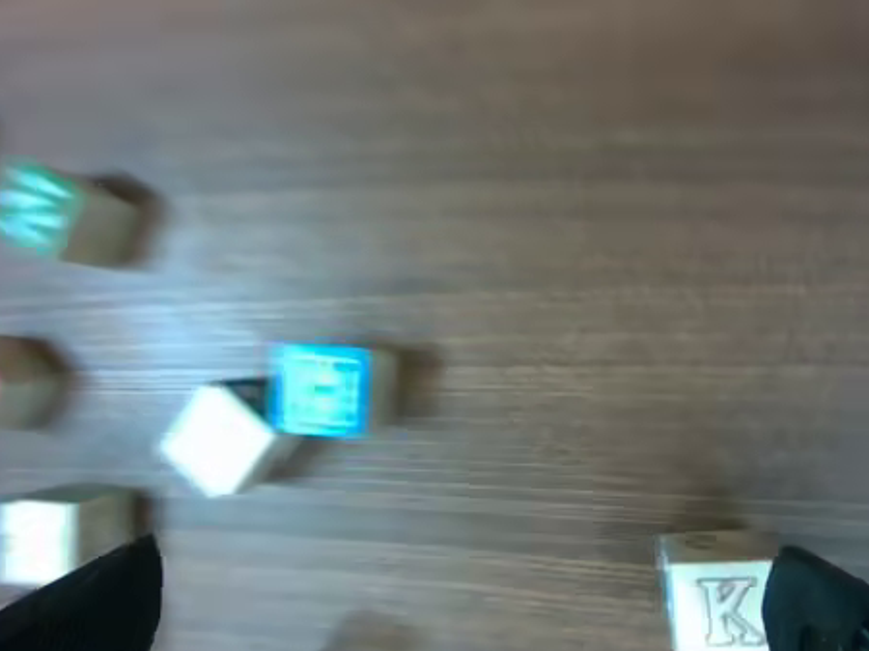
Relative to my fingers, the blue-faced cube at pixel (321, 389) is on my left.
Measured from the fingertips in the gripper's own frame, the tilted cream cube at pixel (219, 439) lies 3.4 inches left, 1.9 inches down and 4.4 inches forward.
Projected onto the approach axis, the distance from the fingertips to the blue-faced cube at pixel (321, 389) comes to 4.4 inches.
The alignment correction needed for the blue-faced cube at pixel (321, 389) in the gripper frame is 1.9 inches left and 1.1 inches down.
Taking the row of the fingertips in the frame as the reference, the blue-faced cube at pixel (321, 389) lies above it.
